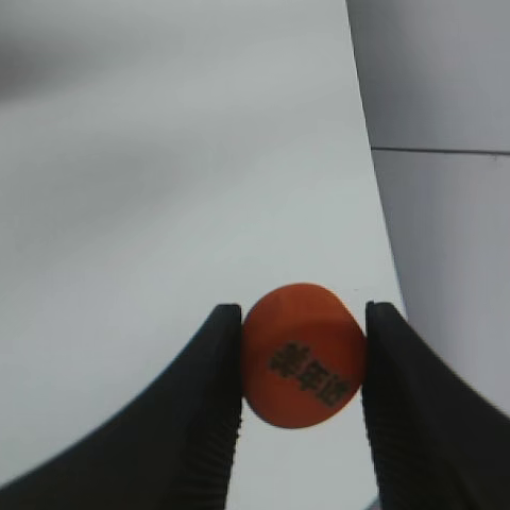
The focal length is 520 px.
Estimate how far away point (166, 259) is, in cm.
43.7
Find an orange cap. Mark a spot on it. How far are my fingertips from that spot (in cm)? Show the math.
Where the fingertips would meet: pixel (305, 345), depth ≈ 12.1 cm
Orange cap: pixel (303, 356), depth ≈ 9.4 cm
Forward = object depth − fingertip depth = 9.4 − 12.1 = -2.7 cm
Right of the fingertips ≈ 0.0 cm
Down from the fingertips ≈ -0.4 cm
Total distance = √(forward² + right² + down²) = √((-2.7)² + 0.0² + (-0.4)²) = 2.7 cm
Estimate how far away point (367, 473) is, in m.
0.624
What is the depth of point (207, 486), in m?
0.079
